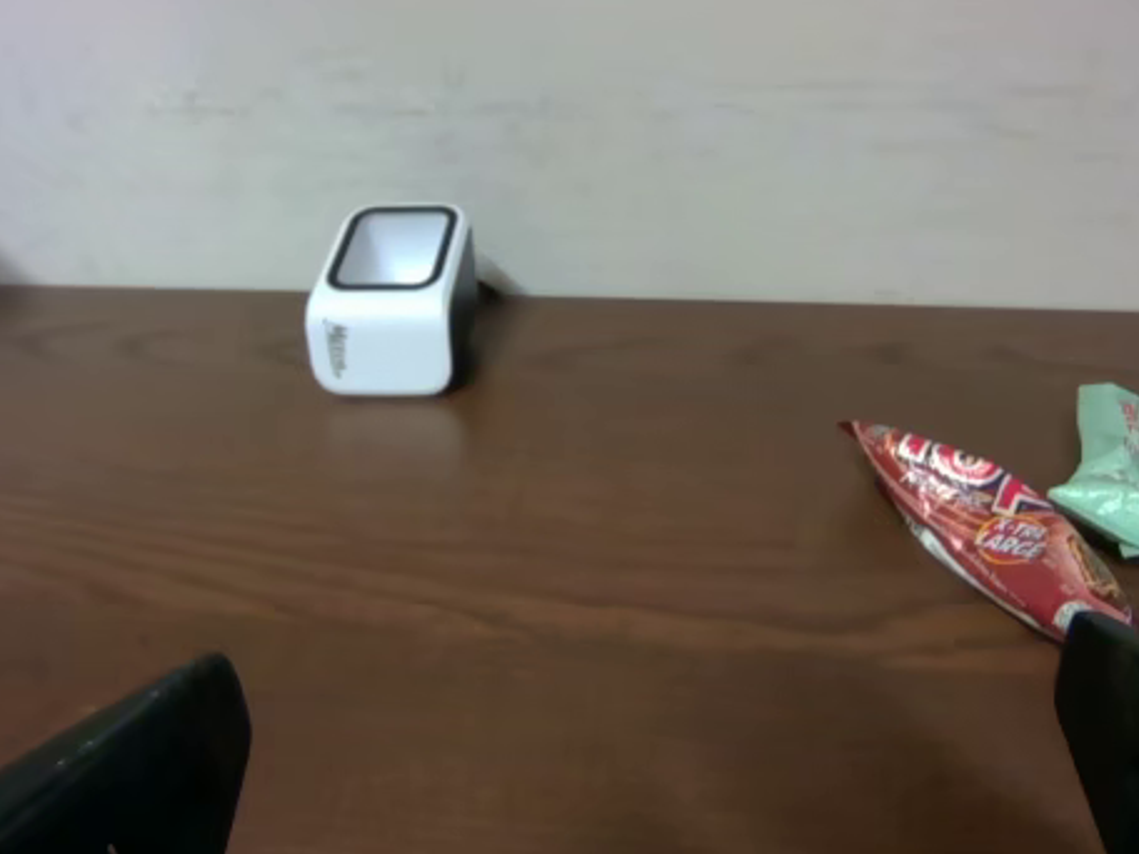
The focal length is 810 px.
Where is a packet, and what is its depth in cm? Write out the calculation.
Pixel: (987, 525)
Edge pixels: (951, 567), (1019, 481)
Size in pixels = sqrt((1019 - 951)^2 + (567 - 481)^2) = 110 px
True size ≈ 4.7 cm
Depth = focal length * true size / size in pixels = 810 * 4.7 / 110 = 34.6 cm
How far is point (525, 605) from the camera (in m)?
0.343
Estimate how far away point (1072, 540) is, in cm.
31.5
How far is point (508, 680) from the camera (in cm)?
30.9
